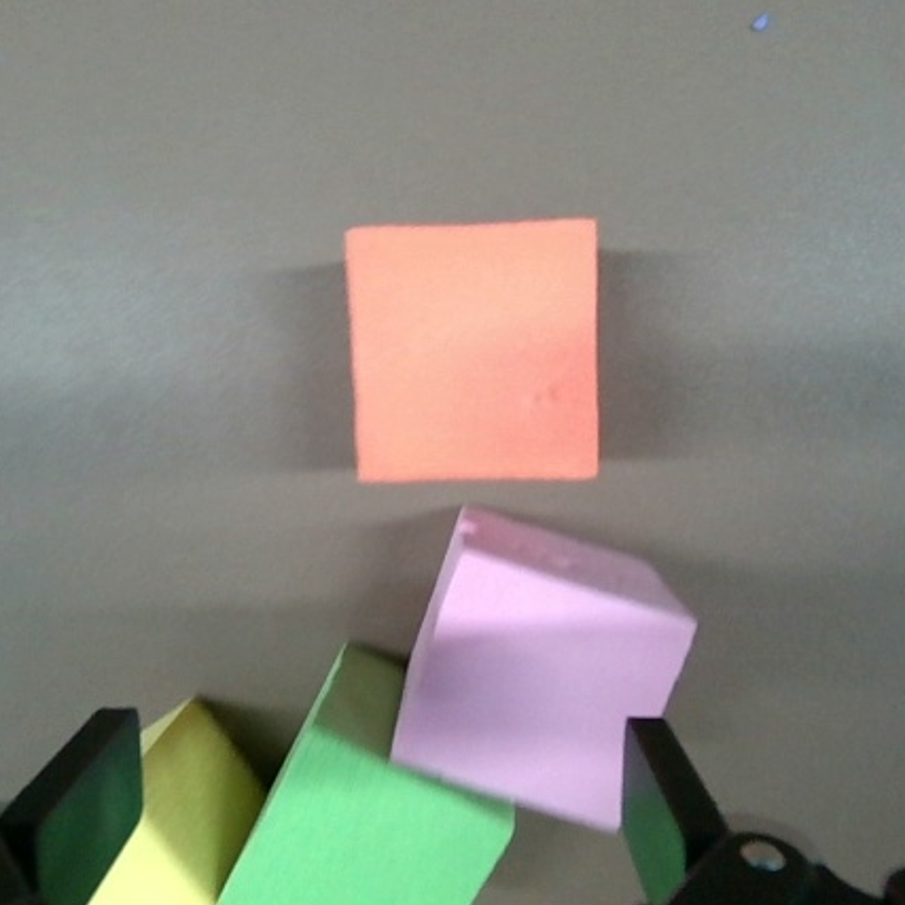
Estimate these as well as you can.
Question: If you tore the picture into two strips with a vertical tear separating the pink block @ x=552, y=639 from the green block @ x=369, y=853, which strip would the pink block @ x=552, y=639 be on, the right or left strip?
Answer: right

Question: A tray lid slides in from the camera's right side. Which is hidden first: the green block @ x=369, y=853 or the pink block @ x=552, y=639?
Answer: the pink block

